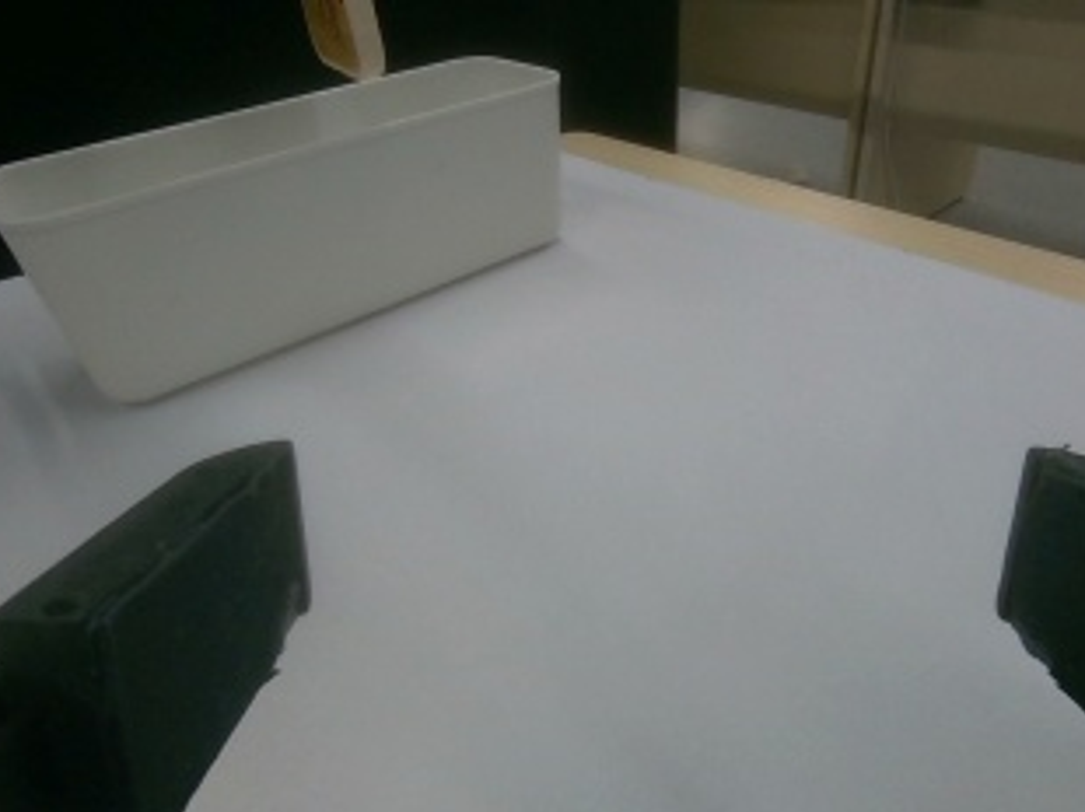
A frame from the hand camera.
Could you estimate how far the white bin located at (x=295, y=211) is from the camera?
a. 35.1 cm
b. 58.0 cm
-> a.
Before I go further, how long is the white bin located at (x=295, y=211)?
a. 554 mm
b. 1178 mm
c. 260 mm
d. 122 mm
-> c.
